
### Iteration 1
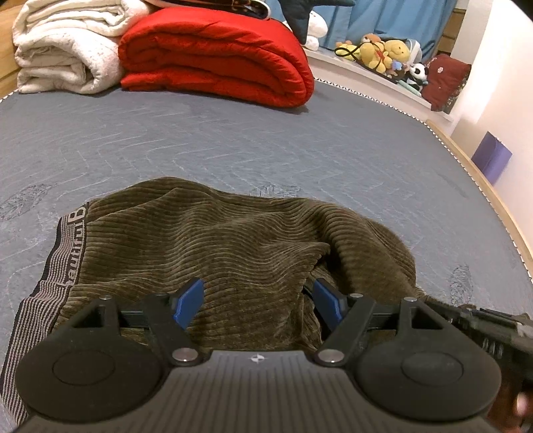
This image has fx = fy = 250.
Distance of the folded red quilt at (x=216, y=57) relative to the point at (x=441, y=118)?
About 1357mm.


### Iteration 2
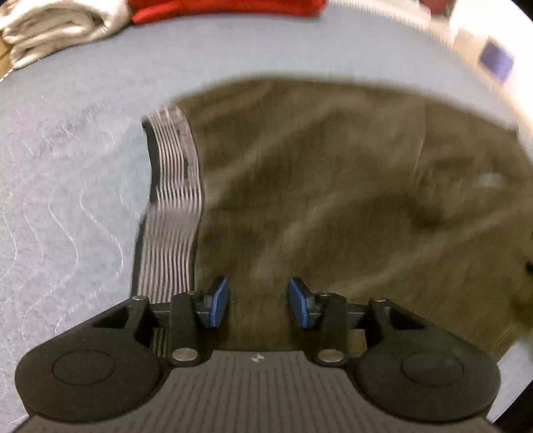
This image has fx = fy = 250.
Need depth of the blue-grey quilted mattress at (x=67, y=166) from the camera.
About 240mm.

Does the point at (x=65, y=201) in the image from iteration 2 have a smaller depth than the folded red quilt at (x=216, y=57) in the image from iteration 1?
Yes.

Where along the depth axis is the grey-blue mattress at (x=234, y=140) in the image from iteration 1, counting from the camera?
About 508mm.

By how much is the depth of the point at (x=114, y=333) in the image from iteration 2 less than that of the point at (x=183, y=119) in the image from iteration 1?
472mm.

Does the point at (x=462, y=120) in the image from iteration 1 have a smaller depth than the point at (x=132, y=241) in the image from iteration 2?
No.

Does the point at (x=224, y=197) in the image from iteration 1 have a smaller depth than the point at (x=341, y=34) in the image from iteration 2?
Yes.

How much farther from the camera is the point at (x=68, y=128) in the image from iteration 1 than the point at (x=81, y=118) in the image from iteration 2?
144mm.

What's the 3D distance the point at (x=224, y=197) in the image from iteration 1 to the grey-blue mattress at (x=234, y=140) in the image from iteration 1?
About 218mm.

